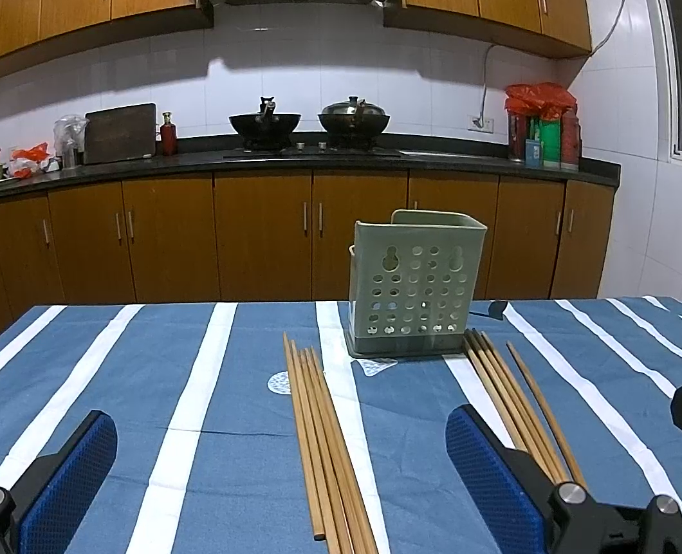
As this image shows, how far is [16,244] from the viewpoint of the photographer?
1.38 meters

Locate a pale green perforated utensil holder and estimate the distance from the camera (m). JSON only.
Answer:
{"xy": [417, 286], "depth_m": 0.394}

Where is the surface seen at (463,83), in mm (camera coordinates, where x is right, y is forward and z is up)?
(720, 1977, 1081)

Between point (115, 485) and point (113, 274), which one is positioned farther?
point (113, 274)

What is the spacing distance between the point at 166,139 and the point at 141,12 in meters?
0.69

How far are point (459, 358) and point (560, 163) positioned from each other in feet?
6.65

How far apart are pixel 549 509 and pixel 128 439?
1.003 ft

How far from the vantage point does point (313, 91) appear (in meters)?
1.90

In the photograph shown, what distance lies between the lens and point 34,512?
5.4 cm

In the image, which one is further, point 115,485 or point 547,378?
point 547,378

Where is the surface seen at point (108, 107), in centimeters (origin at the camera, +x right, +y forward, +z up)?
(-122.5, 175.1, 95.7)

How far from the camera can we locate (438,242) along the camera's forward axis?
37.7 cm

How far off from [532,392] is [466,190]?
4.459 feet

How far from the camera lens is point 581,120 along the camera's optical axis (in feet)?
6.16

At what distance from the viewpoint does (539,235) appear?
169.9 cm

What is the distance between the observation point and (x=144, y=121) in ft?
5.83

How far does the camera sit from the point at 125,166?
1.51 m

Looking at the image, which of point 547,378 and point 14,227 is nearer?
point 547,378
